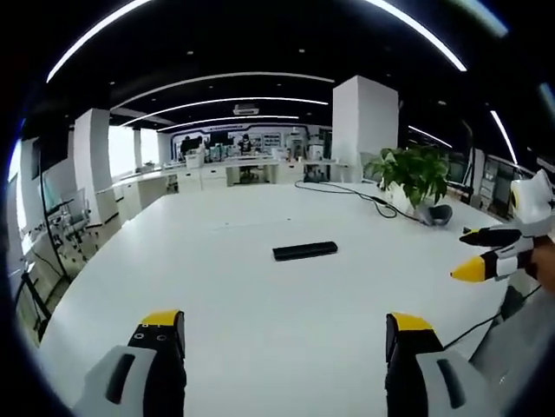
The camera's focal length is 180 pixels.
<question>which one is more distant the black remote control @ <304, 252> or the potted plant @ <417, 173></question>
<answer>the potted plant</answer>
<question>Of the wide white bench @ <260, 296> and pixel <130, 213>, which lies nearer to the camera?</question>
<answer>the wide white bench @ <260, 296></answer>
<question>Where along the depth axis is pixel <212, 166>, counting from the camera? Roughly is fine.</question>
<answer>2.5 metres</answer>
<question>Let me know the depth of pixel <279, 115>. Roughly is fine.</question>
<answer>4.7 metres</answer>
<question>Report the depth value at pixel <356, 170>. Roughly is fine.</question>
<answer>3.0 metres</answer>
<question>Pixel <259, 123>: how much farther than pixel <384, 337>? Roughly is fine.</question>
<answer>4.5 metres</answer>
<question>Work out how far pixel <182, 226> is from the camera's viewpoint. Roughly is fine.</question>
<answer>0.5 metres</answer>
